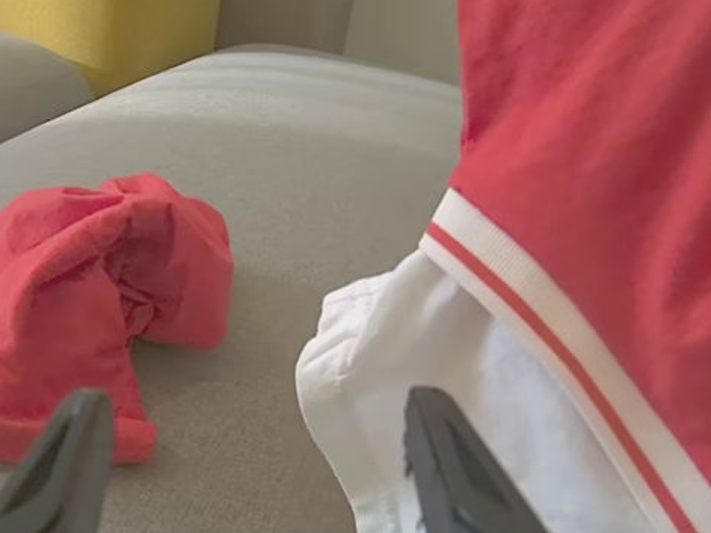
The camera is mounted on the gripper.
camera to point (38, 117) longer than camera to point (514, 271)?

Yes.

Which one is farther, camera-wise: point (551, 363) or point (209, 169)?

Point (209, 169).

What is the true 3D distance from point (212, 200) to point (551, 363)?

Approx. 46.9 centimetres.

does the camera sit more than 150 centimetres from point (212, 200)

No.

I want to know how far point (636, 138) is from the camera.

Approx. 17.5 centimetres.

please estimate depth for point (565, 249)

Approx. 18.1 centimetres.

